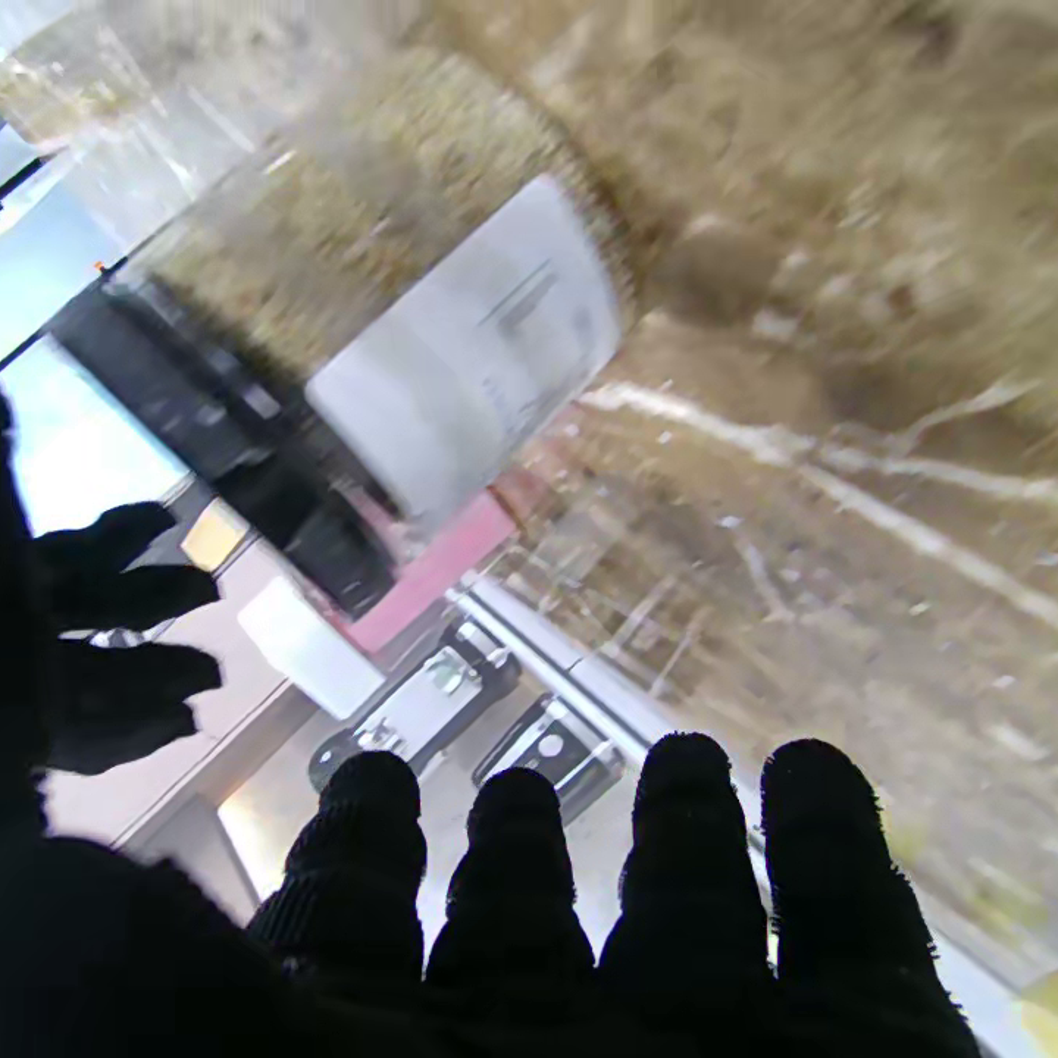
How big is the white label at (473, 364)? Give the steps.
Real span ~ 5.7 cm
Opposite edges: (363, 463), (597, 255)
Span in the image = sqrt((597 - 363)**2 + (463 - 255)**2) = 313 px
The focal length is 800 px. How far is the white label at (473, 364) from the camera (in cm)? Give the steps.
Distance from the camera = focal length * real span / span in the image = 800 * 5.7 / 313 = 14.6 cm
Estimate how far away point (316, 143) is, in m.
0.149
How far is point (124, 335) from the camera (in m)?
0.138
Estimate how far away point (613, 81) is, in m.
0.127
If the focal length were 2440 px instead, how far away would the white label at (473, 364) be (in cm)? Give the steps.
Distance from the camera = focal length * real span / span in the image = 2440 * 5.7 / 313 = 44.4 cm
